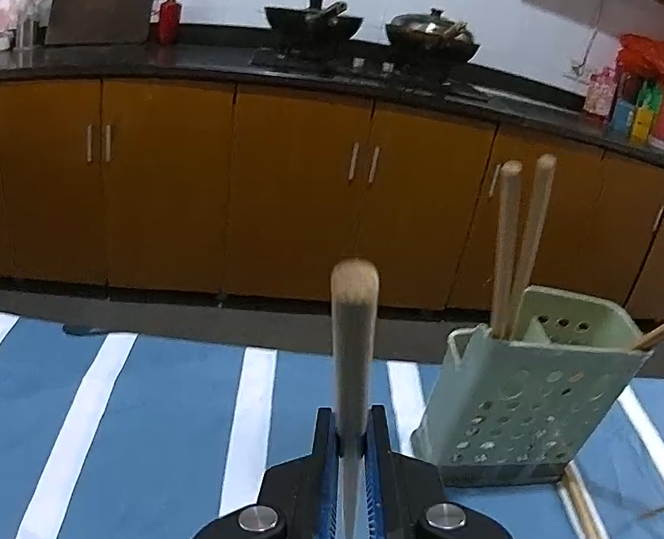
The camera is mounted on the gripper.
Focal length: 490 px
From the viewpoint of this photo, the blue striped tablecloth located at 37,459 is 0.9 feet away.
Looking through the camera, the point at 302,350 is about 4.8 feet away.
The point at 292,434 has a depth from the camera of 1.2 feet.
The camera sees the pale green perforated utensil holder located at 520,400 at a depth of 0.9 feet.
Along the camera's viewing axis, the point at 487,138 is 4.5 feet out.
